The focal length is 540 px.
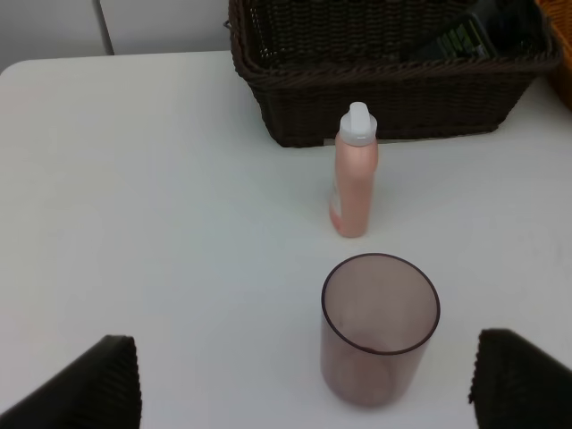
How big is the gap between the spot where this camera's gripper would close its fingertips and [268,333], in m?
0.294

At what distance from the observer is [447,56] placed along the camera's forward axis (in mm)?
513

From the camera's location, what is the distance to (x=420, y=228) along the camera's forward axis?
1.570ft

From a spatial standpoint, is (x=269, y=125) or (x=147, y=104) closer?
(x=269, y=125)

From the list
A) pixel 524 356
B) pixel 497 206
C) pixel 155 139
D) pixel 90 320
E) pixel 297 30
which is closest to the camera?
pixel 524 356

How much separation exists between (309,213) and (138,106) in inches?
9.18

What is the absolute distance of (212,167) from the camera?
0.526m

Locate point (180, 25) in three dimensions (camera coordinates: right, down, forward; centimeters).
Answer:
(-13.3, -23.1, 65.5)

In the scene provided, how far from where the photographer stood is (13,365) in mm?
393

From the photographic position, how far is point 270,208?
0.493 m

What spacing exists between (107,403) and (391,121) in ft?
1.499

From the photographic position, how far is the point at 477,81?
48.3 centimetres

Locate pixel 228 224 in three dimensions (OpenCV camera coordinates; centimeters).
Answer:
(-5.5, 0.6, 48.0)

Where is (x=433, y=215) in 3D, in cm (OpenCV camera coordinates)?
(12.8, -0.2, 48.9)

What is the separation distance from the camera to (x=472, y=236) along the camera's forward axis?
0.474m

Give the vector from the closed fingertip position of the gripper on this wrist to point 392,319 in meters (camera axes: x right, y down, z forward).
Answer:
(0.066, 0.039, 0.248)

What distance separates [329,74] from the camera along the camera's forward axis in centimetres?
46.2

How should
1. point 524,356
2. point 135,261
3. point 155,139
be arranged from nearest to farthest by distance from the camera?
point 524,356 < point 135,261 < point 155,139

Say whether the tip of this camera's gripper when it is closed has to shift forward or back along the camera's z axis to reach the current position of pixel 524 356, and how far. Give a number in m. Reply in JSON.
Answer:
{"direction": "back", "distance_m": 0.020}

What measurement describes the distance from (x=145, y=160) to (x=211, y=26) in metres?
0.221

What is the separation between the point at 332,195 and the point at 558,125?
279 mm

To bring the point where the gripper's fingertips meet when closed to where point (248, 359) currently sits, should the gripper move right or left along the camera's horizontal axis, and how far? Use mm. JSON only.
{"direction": "left", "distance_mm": 34}

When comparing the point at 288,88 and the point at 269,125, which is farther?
the point at 269,125

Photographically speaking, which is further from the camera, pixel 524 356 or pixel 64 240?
pixel 64 240

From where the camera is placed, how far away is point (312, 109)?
0.494 meters

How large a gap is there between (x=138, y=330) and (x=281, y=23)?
14.64 inches

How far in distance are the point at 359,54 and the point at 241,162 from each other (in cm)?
20.7
